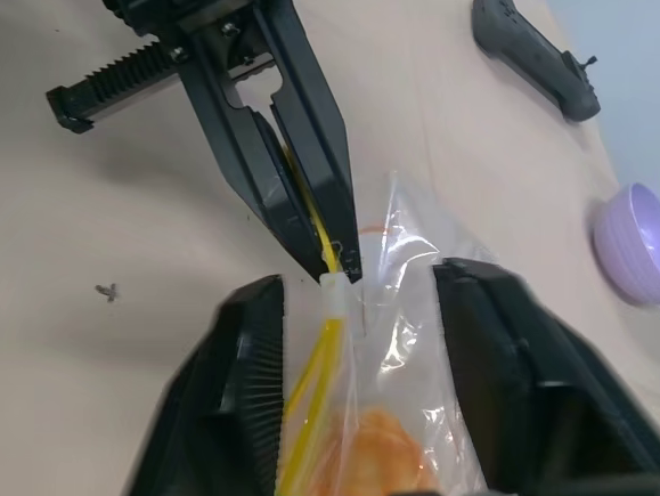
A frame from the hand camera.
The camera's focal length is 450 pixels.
**Question:** Report the point-to-point distance between pixel (169,257) and pixel (595,242). Answer in inches.
**Answer:** 18.8 in

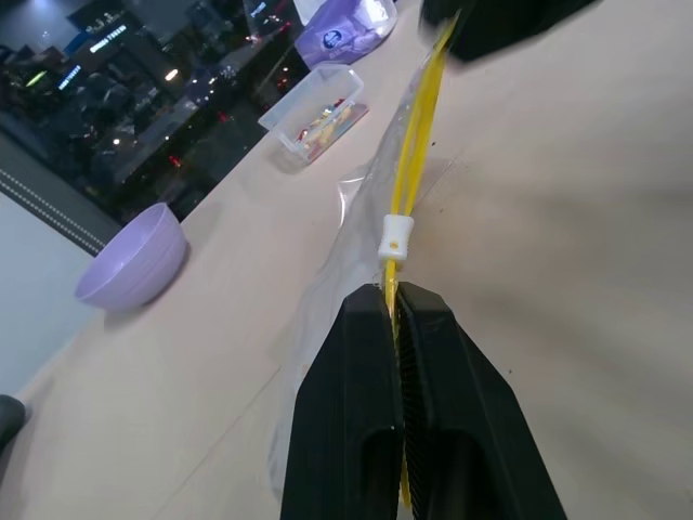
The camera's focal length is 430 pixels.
**Question:** Report the point-to-point distance between pixel (354,120) and pixel (476,248). Answer in inches.
**Answer:** 10.8 in

